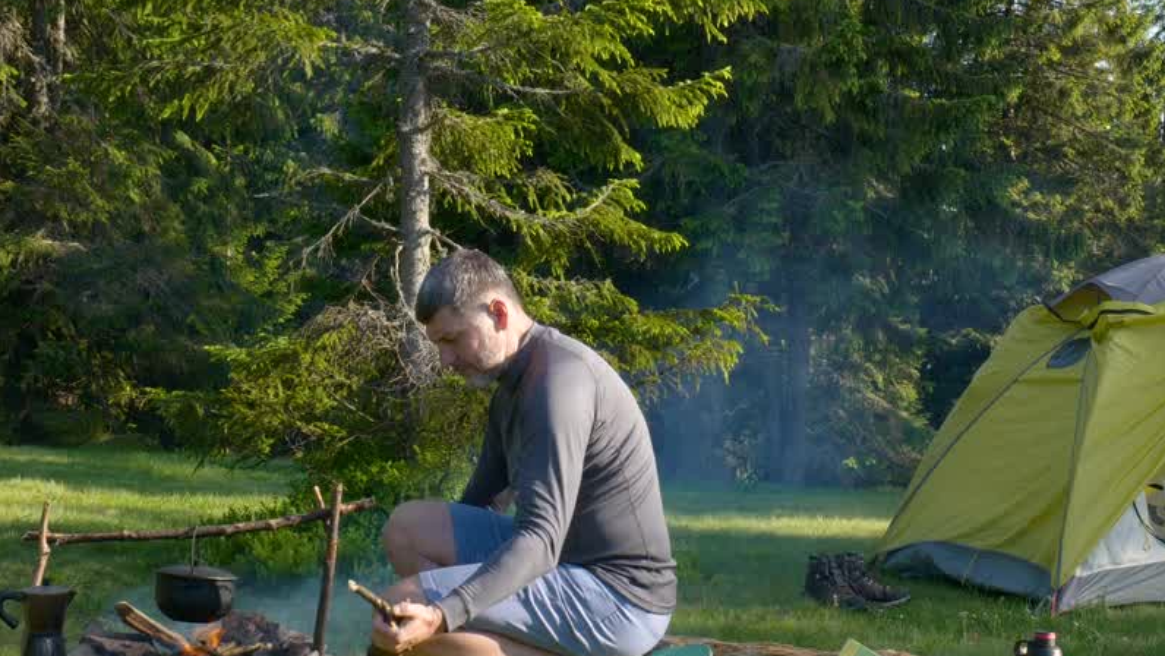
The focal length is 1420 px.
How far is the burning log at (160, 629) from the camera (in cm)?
441.4
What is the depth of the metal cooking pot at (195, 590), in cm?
441.0
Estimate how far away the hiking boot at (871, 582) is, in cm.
727.0
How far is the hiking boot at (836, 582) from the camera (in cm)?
728.9
